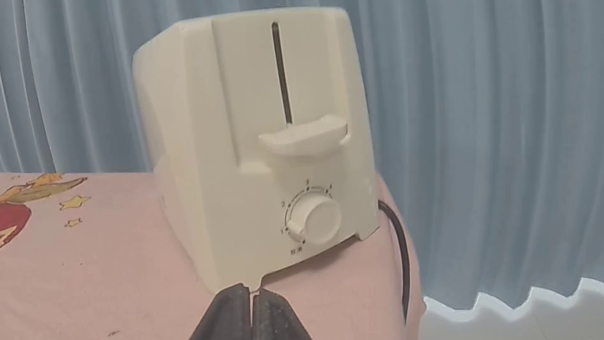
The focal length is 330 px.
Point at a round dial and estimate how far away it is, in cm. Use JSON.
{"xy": [315, 216], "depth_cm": 17.9}
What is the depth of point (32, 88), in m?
1.103
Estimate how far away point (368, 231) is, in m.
0.217
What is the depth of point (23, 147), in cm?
120.8
